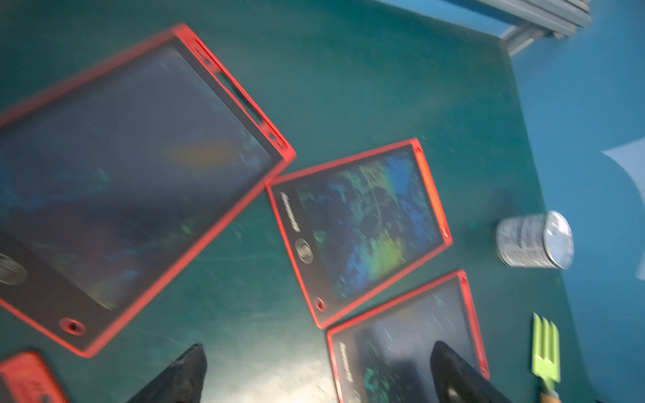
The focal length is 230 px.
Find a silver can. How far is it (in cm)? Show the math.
Location: (534, 241)
Opposite edges: (534, 214), (534, 267)
Size in the image = 267 - 214 = 53 px
True size ≈ 7.1 cm
Distance from the camera = focal length × true size / size in the image = 230 × 7.1 / 53 = 30.8 cm
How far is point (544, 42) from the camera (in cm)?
41.2
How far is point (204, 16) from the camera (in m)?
0.21
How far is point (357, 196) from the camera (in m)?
0.26
